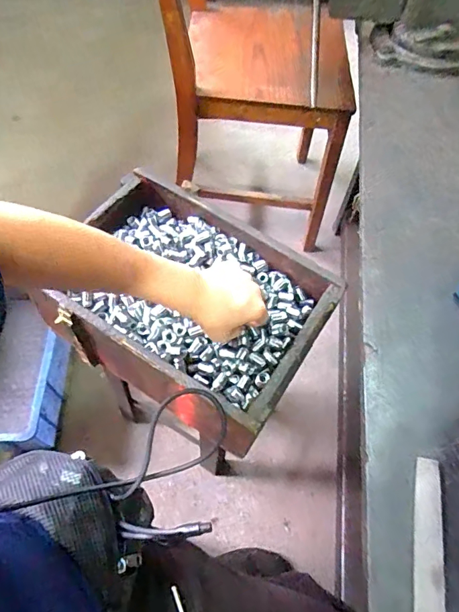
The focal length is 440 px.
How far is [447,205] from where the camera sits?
1.890 ft

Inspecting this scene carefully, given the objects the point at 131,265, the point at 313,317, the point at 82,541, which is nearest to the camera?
the point at 131,265

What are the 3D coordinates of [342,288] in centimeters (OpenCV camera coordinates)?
(14.8, -2.3, 58.0)

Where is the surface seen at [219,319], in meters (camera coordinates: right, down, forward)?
(-0.011, 0.014, 0.481)

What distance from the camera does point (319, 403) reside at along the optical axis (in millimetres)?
1058

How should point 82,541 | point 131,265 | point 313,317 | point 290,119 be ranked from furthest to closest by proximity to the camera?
point 290,119
point 313,317
point 82,541
point 131,265

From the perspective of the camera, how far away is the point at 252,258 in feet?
2.056

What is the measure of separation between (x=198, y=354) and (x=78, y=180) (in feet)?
4.790

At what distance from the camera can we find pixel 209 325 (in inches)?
19.07

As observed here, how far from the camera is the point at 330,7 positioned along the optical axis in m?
0.729

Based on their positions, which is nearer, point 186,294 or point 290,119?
point 186,294

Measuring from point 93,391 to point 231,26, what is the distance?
916mm

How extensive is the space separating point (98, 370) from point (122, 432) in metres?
0.159

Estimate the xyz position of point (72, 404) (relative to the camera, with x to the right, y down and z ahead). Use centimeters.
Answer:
(-36.3, 22.9, 102.9)

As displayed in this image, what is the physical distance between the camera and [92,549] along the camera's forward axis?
43.7cm

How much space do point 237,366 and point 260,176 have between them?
1097mm

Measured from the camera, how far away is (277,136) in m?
1.449

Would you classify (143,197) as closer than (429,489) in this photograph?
No

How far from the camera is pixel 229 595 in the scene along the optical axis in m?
0.498

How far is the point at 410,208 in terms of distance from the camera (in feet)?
1.884

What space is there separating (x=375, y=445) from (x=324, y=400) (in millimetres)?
649

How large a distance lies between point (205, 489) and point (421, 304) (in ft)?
2.106

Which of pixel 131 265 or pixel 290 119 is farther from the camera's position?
pixel 290 119
